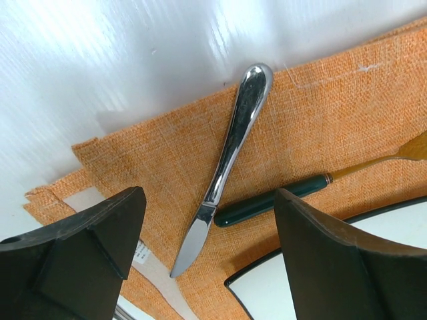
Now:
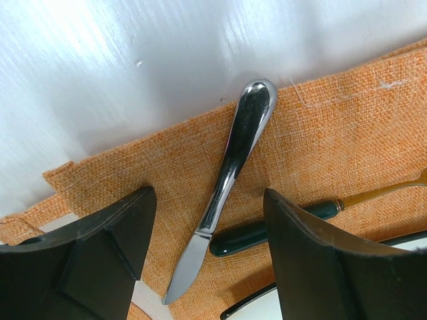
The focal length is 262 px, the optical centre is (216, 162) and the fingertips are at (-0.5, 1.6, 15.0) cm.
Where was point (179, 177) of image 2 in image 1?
[189, 153]
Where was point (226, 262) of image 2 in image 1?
[229, 234]
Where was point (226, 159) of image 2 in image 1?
[229, 136]
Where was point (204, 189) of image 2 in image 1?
[210, 164]
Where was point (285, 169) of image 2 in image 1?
[281, 144]
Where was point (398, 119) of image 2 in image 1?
[376, 99]
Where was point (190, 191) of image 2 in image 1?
[198, 167]
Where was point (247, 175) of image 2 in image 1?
[248, 150]
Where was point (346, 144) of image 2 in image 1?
[333, 121]
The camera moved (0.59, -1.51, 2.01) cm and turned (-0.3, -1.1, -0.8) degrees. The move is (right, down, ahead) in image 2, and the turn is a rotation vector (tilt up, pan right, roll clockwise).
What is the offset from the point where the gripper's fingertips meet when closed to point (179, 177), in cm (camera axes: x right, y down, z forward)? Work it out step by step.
In image 1: (189, 153)
Lens distortion: small
Without the rotation = (189, 153) rotated by (0.3, 1.1, 0.8) degrees = (194, 151)
Parallax in y = 151 - 177 = -26 px
Pixels from centre = 151 - 162 = -11 px
Depth = (focal length × move down - pixels from centre × move ahead) / parallax = (262 × (-1.51) - (-11) × 2.01) / (-26) = (-395.62 - (-22.11)) / (-26) = -373.51 / (-26) = 14.4 cm
Right of the camera = (x - centre x) × depth / focal length = (179 - 216) × 14.4 / 262 = -2.0 cm
Down from the camera = (y - centre y) × depth / focal length = (177 - 162) × 14.4 / 262 = 0.8 cm
From the fingertips = (right, down, depth) - fingertips = (-2.0, 0.8, 14.4) - (-0.5, 1.6, 15.0) = (-1.5, -0.8, -0.6) cm
Between the fingers? yes
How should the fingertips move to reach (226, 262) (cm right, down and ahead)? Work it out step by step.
In image 1: (229, 234)
Lens distortion: small
Without the rotation = (229, 234) rotated by (0.3, 1.1, 0.8) degrees = (233, 233)
Parallax in y = 233 - 262 = -29 px
Pixels from centre = 233 - 162 = 71 px
Depth = (focal length × move down - pixels from centre × move ahead) / parallax = (262 × (-1.51) - 71 × 2.01) / (-29) = (-395.62 - 142.71) / (-29) = -538.33 / (-29) = 18.6 cm
Right of the camera = (x - centre x) × depth / focal length = (226 - 216) × 18.6 / 262 = 0.7 cm
Down from the camera = (y - centre y) × depth / focal length = (262 - 162) × 18.6 / 262 = 7.1 cm
From the fingertips = (right, down, depth) - fingertips = (0.7, 7.1, 18.6) - (-0.5, 1.6, 15.0) = (1.2, 5.5, 3.6) cm
Between the fingers? no
